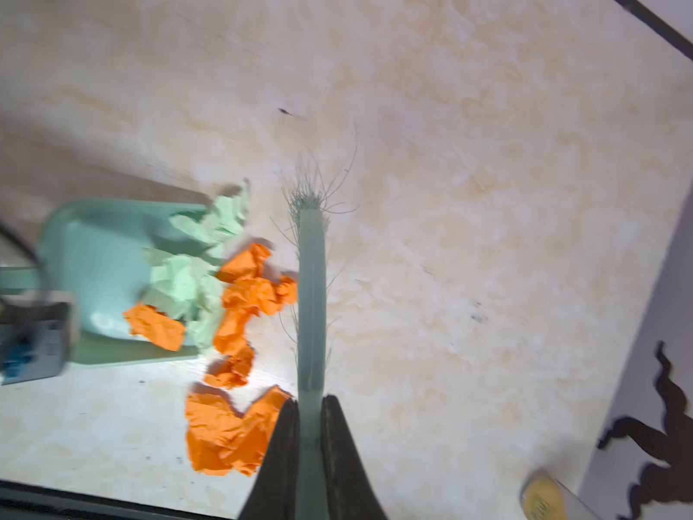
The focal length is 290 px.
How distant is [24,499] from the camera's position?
0.25m

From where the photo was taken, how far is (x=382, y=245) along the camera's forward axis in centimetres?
33.9

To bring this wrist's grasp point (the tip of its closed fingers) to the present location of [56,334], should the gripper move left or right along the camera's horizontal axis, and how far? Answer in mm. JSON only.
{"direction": "left", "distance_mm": 140}

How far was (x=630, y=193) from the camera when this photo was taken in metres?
0.44

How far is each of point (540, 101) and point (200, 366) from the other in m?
0.49

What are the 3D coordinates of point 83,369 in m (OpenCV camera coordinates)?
(-0.256, 0.100, 0.257)

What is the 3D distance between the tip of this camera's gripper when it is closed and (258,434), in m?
0.26

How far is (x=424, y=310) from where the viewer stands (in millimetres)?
366

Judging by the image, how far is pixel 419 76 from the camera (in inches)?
12.93

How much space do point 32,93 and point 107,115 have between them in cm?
6.1

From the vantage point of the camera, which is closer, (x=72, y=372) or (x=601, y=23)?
(x=72, y=372)

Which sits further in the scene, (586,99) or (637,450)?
(637,450)

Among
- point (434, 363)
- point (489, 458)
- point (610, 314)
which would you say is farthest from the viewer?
point (610, 314)

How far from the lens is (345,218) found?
0.32 meters

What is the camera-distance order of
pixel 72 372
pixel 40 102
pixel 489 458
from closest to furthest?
1. pixel 40 102
2. pixel 72 372
3. pixel 489 458

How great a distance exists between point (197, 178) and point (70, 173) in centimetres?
11.0

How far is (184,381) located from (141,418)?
0.05m

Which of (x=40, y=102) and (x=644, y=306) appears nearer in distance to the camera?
(x=40, y=102)

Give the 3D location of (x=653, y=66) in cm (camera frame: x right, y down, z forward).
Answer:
(40.0, -24.0, 43.1)

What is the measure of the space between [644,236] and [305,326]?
557mm

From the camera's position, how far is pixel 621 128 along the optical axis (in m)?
0.43

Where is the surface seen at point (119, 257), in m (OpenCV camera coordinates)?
(-0.219, -0.003, 0.255)

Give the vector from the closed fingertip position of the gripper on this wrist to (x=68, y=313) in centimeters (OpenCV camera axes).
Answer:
(-14.0, -1.9, 4.8)

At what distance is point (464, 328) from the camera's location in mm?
387

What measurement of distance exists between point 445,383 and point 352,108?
326mm

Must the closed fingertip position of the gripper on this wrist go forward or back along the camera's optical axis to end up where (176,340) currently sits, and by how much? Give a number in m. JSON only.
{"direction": "forward", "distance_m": 0.172}

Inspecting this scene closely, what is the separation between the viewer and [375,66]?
0.31 metres
